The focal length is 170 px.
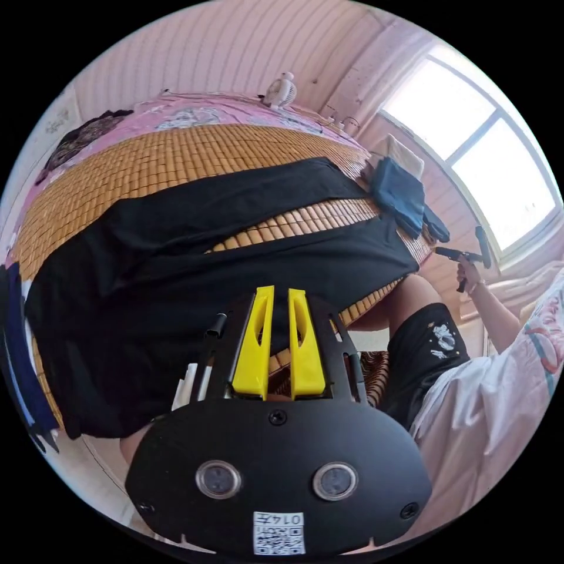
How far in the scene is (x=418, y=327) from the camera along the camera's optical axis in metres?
0.364

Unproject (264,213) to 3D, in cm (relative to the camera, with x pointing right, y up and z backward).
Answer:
(-4.9, 18.3, -38.1)

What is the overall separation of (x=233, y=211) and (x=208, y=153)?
12.27 inches

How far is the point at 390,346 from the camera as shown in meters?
0.423

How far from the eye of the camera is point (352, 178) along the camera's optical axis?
2.212 feet

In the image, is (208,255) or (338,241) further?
(338,241)

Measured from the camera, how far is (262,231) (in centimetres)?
36.5

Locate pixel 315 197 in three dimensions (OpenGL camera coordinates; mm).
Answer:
(101, 291, -478)

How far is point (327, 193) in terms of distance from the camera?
0.513 meters

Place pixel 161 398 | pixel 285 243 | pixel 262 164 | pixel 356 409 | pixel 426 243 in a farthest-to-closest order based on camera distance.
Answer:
pixel 426 243, pixel 262 164, pixel 285 243, pixel 161 398, pixel 356 409

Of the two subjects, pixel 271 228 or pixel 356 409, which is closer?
pixel 356 409

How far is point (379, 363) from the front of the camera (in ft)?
1.305

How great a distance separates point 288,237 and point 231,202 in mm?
166

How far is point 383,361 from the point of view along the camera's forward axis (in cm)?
39.3

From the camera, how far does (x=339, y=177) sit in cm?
61.6

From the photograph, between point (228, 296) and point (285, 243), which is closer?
point (228, 296)

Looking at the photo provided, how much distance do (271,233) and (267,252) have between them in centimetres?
6.0

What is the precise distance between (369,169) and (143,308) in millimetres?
1051

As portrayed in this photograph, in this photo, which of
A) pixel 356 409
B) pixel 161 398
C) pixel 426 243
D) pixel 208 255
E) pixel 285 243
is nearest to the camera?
pixel 356 409

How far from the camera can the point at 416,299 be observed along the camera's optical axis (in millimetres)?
436

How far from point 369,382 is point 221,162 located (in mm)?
781

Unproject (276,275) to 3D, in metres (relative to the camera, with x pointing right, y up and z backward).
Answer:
(-0.015, 0.025, -0.331)

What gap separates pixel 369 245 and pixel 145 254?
0.593 m
